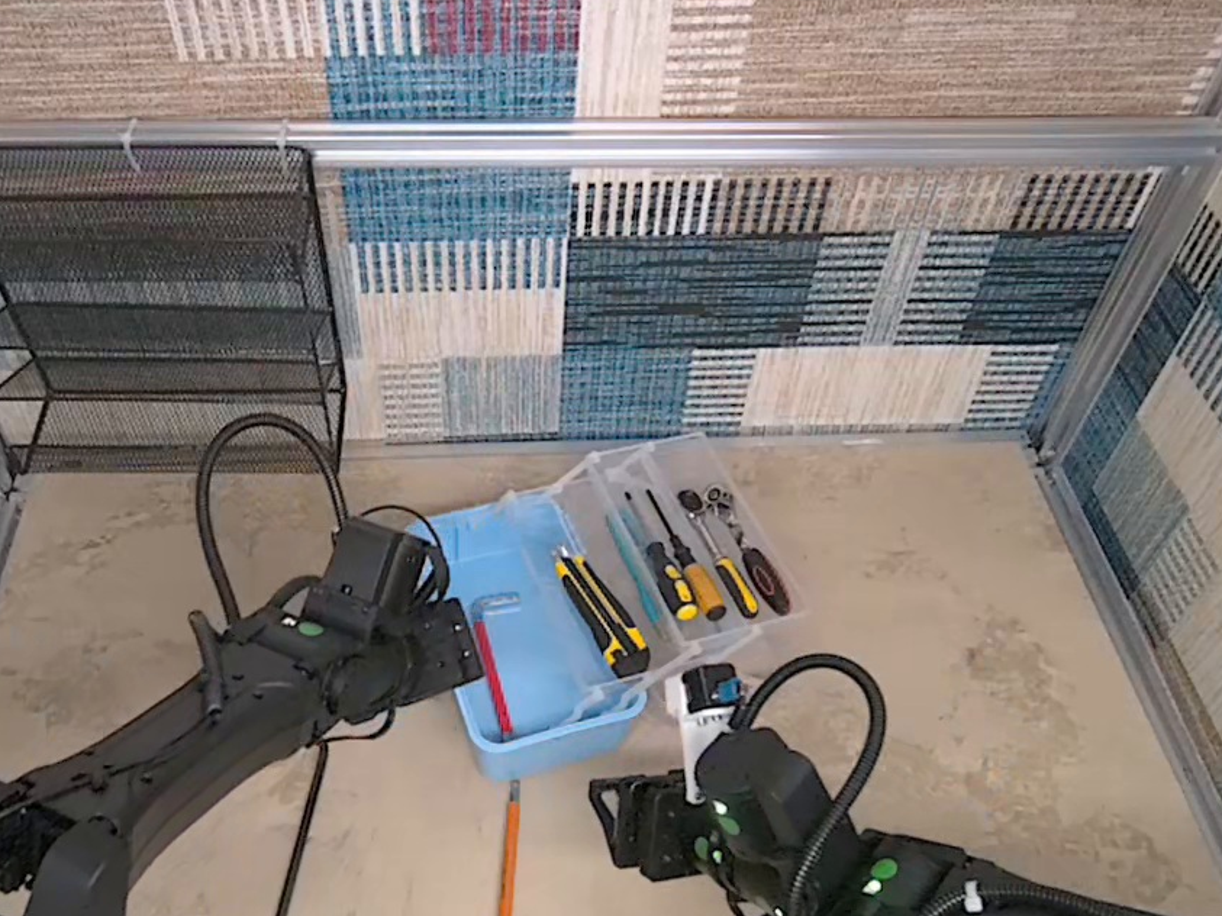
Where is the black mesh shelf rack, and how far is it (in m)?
(115, 307), 1.120 m
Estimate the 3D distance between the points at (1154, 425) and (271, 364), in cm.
90.3
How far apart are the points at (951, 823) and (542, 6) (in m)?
0.771
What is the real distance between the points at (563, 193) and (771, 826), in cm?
64.5
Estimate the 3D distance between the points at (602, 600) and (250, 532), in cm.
40.2
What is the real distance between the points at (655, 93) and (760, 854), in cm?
65.3
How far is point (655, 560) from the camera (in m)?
0.987
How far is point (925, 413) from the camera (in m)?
1.260
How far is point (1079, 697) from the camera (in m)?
1.029
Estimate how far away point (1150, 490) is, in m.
1.105
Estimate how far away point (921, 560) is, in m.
1.136
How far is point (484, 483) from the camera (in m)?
1.193
